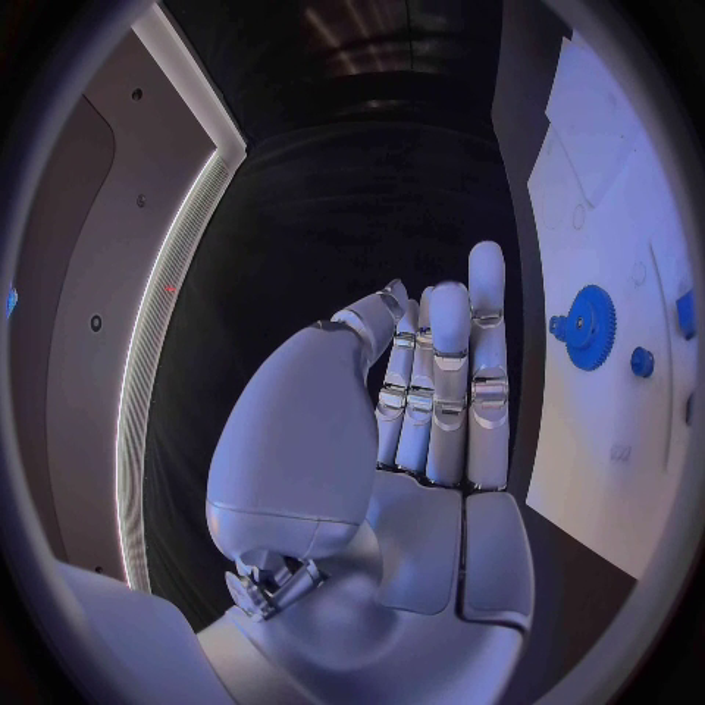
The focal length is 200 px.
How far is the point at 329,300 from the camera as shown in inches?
26.42

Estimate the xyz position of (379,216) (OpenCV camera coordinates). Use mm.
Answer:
(91, -412, 682)

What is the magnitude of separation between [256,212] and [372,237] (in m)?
0.723

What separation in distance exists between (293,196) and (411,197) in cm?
58.4

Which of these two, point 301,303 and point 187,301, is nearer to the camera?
point 301,303

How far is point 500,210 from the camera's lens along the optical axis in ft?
1.797

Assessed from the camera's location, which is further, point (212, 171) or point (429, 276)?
point (212, 171)

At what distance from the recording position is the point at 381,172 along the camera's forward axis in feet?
2.380

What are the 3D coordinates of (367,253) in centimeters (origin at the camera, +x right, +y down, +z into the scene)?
(4.4, -28.0, 66.4)

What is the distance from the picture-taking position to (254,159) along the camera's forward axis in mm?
1106

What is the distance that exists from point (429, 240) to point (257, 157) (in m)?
1.371

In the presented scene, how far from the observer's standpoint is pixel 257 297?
0.782m

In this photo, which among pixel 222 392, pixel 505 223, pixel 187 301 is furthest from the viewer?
pixel 187 301

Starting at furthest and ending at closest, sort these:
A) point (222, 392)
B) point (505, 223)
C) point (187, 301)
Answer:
1. point (187, 301)
2. point (222, 392)
3. point (505, 223)

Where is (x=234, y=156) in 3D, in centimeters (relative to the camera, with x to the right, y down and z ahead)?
(-96.6, -126.2, 112.4)

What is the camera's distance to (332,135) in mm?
877

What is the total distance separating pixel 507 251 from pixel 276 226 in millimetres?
960

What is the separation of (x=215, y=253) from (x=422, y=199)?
1.148m

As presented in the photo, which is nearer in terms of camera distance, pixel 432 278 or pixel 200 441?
pixel 432 278

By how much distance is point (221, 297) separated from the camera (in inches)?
34.23

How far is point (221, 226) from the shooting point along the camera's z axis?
102.6 cm

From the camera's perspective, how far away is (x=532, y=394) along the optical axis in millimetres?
196

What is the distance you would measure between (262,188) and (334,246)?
2.334 ft
